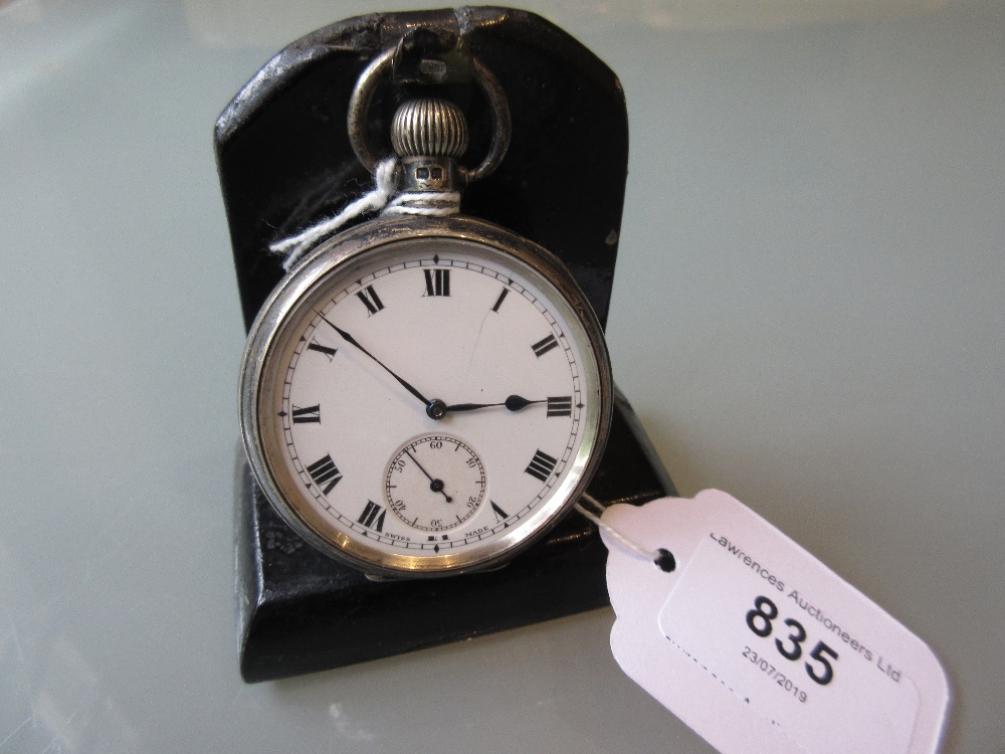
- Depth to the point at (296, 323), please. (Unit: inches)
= 7.0
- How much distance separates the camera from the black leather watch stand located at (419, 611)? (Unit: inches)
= 7.7
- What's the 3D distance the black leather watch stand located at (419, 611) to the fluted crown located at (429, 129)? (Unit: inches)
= 2.8
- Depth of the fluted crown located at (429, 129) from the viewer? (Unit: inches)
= 7.0
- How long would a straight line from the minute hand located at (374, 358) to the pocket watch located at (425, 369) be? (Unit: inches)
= 0.3
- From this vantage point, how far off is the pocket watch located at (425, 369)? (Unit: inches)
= 7.1
